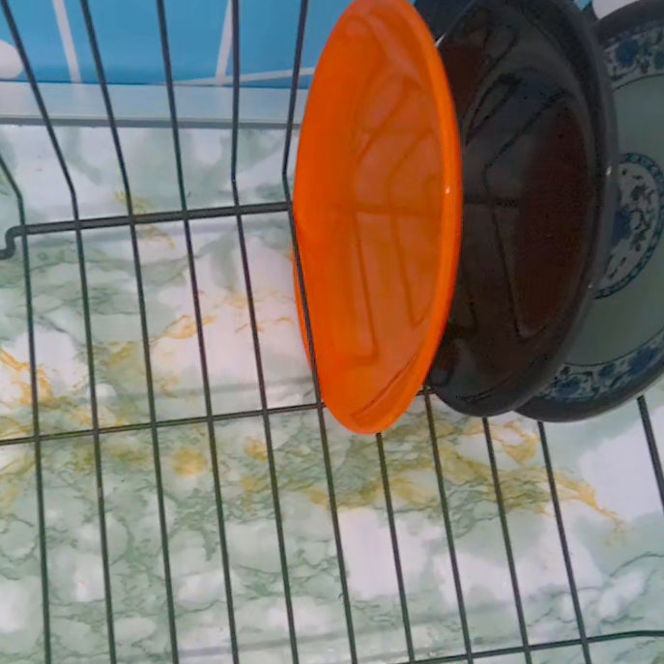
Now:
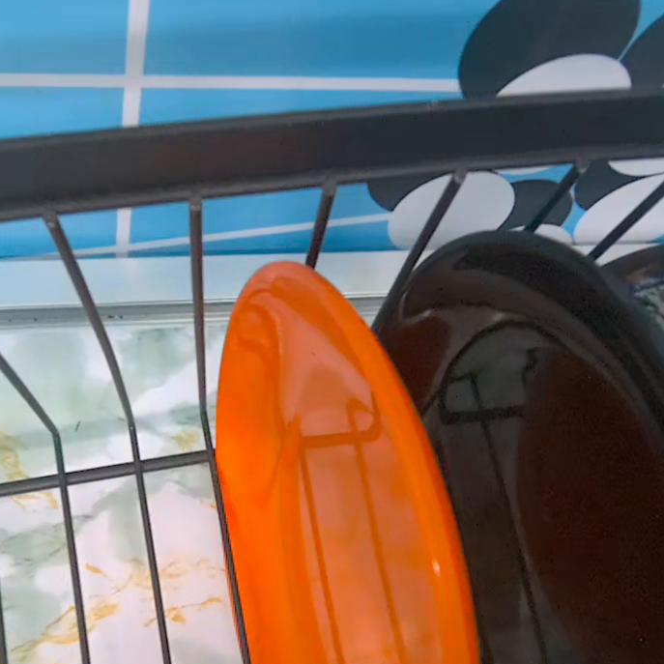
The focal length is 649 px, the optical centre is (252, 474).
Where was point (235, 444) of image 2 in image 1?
[312, 172]
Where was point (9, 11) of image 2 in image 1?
out of view
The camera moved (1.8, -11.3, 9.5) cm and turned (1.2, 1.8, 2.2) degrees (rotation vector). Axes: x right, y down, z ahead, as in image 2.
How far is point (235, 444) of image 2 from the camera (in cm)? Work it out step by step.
Match in image 1: (312, 172)
Lens distortion: small, but non-square pixels can throw off triangulation
Depth by eye: about 20.1 cm
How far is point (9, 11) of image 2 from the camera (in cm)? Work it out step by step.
Match in image 1: out of view, so can't triangulate
Depth by eye: about 19.3 cm
